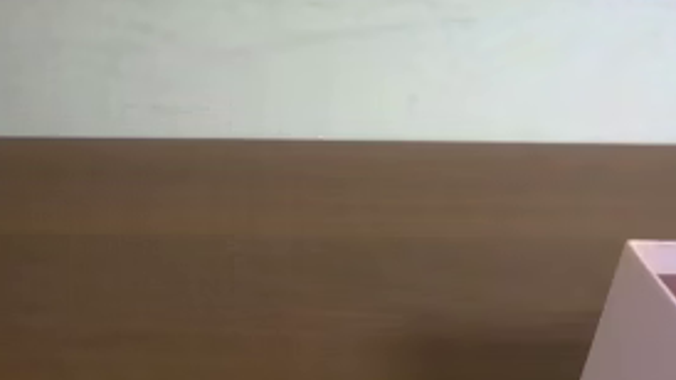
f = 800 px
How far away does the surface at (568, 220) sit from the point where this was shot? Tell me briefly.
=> 55.0 centimeters from the camera.
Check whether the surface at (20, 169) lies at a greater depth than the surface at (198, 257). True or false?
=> true
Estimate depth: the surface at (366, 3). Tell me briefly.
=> Looks like 59.7 centimeters.
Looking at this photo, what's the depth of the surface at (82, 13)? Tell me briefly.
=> That's 56.9 centimeters.
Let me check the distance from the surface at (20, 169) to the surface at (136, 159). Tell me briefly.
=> Approximately 8.5 centimeters.
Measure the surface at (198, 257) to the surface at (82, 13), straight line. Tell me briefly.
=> Roughly 22.5 centimeters.
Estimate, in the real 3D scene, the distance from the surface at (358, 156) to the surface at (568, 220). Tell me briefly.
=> ~15.2 centimeters
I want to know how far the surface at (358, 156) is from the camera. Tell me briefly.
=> It's roughly 61.6 centimeters from the lens.
